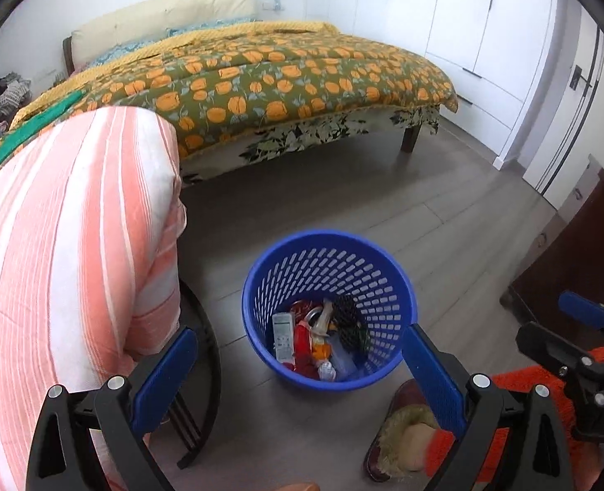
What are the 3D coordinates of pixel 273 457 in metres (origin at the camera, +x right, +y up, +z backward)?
(-0.061, -0.451, -0.400)

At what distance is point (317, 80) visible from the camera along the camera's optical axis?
53.8 cm

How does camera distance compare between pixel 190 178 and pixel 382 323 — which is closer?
pixel 382 323

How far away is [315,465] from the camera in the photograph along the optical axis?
1.290ft

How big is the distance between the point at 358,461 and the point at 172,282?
1.743ft

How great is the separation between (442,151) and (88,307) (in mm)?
1574

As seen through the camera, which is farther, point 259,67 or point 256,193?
point 256,193

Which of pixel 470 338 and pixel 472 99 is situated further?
pixel 472 99

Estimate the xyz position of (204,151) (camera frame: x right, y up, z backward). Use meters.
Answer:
(-0.214, 0.212, -0.508)

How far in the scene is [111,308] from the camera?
98mm

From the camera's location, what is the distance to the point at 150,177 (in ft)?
0.513

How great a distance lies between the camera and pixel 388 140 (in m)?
1.194

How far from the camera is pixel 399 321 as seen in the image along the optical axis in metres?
0.369

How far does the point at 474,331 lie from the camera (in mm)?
590

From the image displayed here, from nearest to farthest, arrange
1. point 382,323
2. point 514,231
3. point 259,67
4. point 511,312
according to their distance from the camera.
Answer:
point 382,323, point 259,67, point 511,312, point 514,231

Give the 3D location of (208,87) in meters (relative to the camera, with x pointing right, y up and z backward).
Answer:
(-0.199, 0.346, -0.445)

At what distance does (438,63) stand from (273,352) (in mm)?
1935

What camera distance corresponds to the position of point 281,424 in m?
0.449

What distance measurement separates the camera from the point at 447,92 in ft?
2.496

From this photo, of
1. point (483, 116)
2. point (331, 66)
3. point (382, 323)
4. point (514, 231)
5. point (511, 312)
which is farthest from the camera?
point (483, 116)

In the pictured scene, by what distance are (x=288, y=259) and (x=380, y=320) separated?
0.204 meters

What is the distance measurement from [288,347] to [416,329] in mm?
412

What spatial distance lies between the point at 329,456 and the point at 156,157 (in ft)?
1.984
